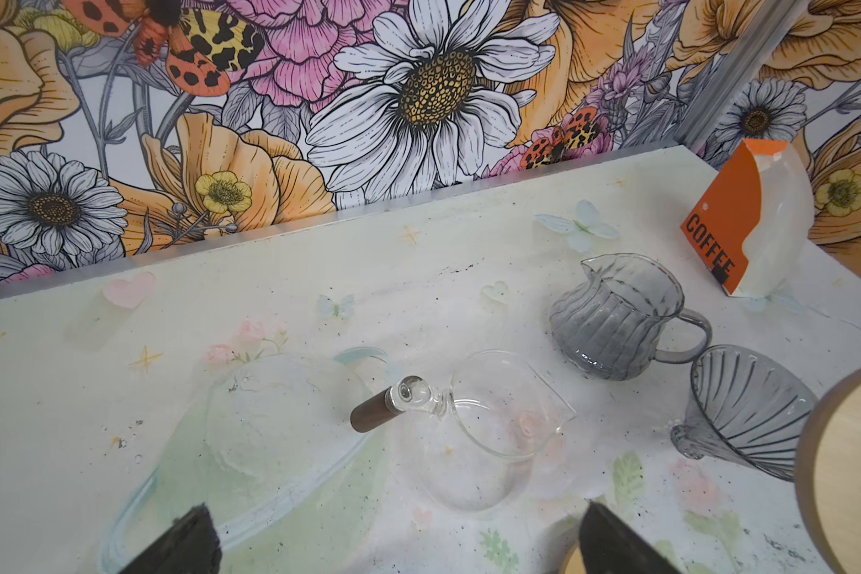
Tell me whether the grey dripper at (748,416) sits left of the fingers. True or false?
false
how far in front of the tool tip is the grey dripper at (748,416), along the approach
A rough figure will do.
8 inches
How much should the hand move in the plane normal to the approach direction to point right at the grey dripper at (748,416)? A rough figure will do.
right by 13 inches / down by 6 inches
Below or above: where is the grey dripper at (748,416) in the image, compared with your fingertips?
above
